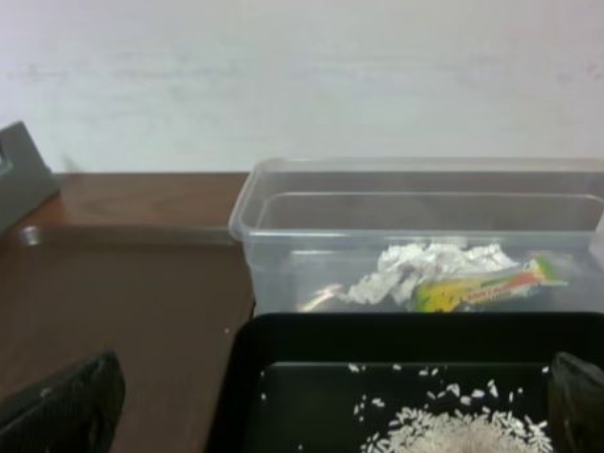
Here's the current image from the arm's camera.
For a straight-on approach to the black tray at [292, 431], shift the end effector 2.2 cm to the left and 15.1 cm down.
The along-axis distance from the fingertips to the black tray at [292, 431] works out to 11.7 cm.
